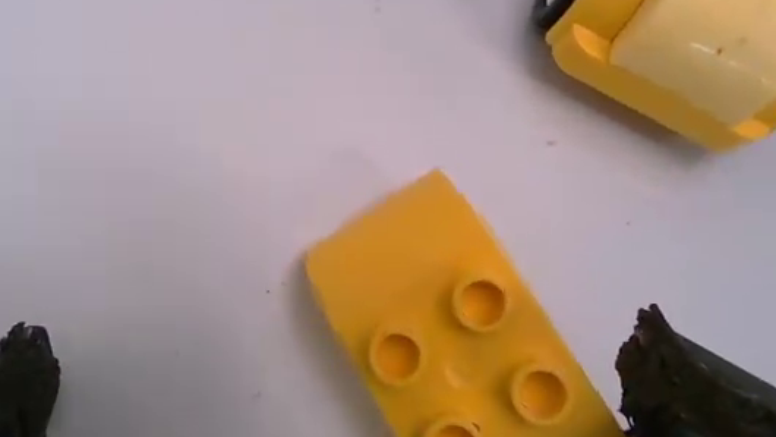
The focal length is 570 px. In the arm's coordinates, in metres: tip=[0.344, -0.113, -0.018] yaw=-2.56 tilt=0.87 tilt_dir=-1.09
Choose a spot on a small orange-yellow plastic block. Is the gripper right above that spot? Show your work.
Small orange-yellow plastic block: pixel (434, 298)
Going straight down, the gripper lands at: (319, 364)
Error right in the image ≈ 0.017 m
Error up in the image ≈ 0.010 m
Image right, in the arm's axes = (cos(yaw), sin(yaw)) = (cos(-2.56), sin(-2.56)) = (-0.836, -0.549)
Image up, in the arm's axes = (-sin(yaw), cos(yaw)) = (0.549, -0.836)
Move = error right × image right + error up × image up = 0.017 × (-0.836, -0.549) + 0.010 × (0.549, -0.836) = (-0.009, -0.018) m
Target = tip + move = (0.344, -0.113) + (-0.009, -0.018) = (0.335, -0.131) m
Distance to move = √((-0.009)² + (-0.018)²) = 0.02012 m
Lined up (within 0.02 m)? 0.02012 ≥ 0.02, so no
